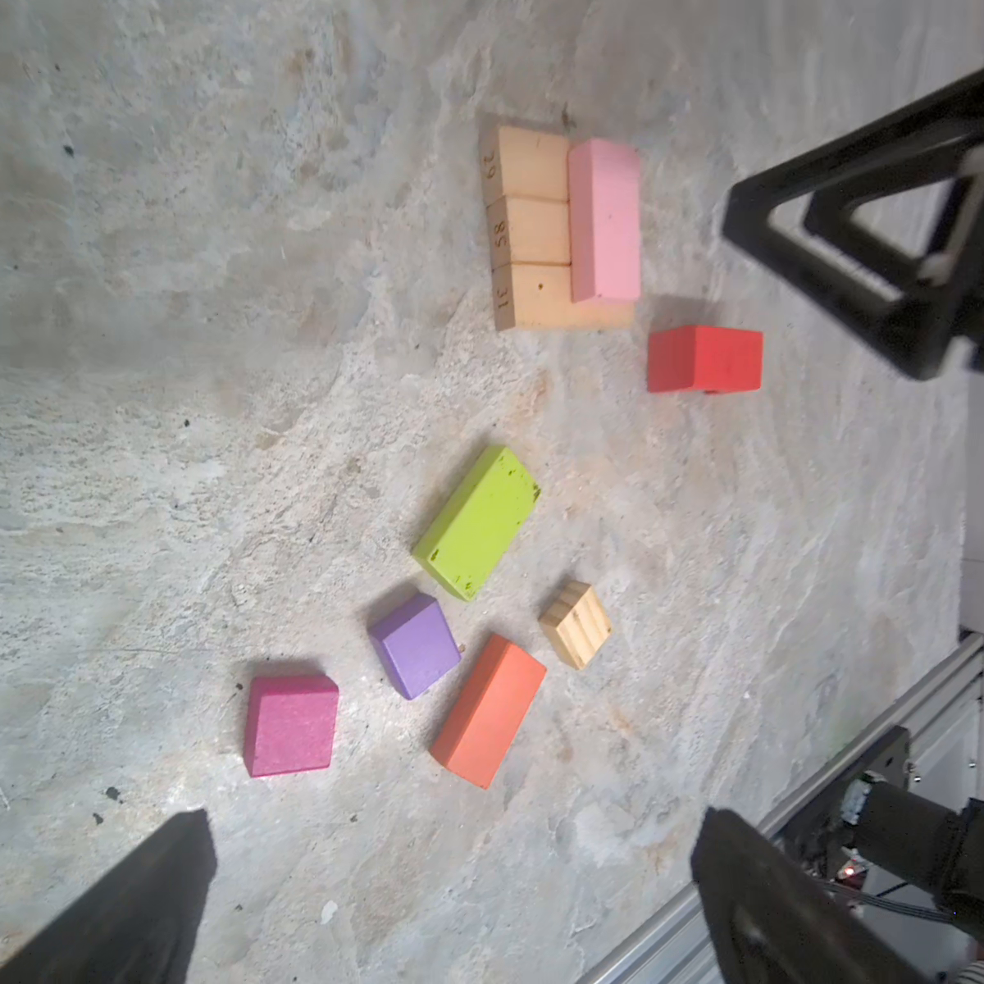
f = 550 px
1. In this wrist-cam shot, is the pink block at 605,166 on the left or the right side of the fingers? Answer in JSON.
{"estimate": "right"}
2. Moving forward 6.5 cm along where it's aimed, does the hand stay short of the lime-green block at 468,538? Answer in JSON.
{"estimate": true}
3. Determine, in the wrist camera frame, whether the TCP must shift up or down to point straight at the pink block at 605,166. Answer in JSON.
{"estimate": "up"}
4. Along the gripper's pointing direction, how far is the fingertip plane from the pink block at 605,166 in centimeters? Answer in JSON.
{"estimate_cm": 21.5}
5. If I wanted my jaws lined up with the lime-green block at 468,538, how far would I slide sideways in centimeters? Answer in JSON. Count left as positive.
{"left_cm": -0.8}
